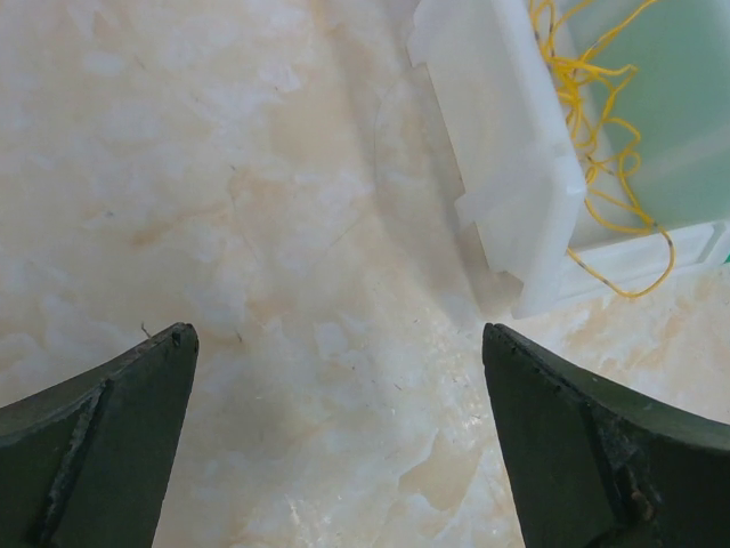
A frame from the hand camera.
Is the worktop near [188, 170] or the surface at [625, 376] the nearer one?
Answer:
worktop near [188, 170]
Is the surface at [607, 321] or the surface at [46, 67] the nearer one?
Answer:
surface at [46, 67]
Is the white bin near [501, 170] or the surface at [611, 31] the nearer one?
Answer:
white bin near [501, 170]
